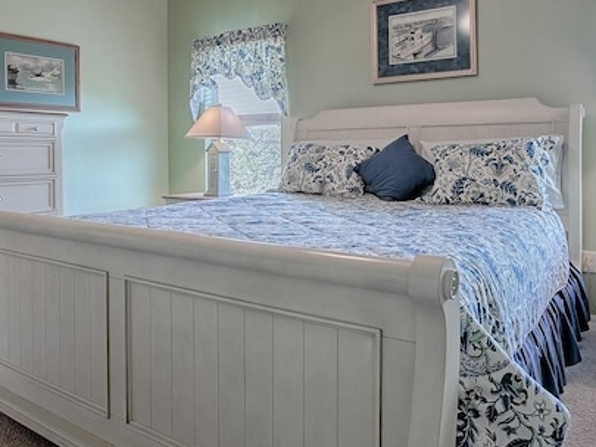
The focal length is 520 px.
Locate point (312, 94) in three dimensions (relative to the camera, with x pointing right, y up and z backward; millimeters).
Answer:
(116, 982, -3870)

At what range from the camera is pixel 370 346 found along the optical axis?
1.08 meters

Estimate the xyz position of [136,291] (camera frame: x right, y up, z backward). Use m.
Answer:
(-0.46, -0.19, -1.56)

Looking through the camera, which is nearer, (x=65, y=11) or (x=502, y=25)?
(x=502, y=25)

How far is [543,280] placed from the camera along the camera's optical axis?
6.53 feet

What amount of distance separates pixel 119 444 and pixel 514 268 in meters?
1.30

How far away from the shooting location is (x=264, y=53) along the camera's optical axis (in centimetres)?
402

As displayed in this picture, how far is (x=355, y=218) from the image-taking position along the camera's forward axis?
2144 millimetres

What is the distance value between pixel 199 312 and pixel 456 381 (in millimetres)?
690

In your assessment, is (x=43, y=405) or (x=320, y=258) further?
(x=43, y=405)

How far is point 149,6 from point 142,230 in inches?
148

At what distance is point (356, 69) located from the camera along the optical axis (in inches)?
143

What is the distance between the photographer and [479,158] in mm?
2666

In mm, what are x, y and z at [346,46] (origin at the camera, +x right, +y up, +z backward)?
(356, 1293, -3661)

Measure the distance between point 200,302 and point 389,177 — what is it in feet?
5.73

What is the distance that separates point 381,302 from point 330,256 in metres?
0.14

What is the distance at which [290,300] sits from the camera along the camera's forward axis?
119 cm

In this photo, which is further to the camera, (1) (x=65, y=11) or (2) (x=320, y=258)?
(1) (x=65, y=11)

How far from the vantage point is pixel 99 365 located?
5.55 feet

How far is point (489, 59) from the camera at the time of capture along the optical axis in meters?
3.09

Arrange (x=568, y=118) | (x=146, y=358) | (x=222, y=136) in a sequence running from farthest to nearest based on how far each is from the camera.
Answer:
(x=222, y=136)
(x=568, y=118)
(x=146, y=358)

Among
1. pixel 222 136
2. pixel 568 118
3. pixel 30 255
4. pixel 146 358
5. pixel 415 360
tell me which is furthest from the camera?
pixel 222 136

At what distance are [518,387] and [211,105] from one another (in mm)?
4023
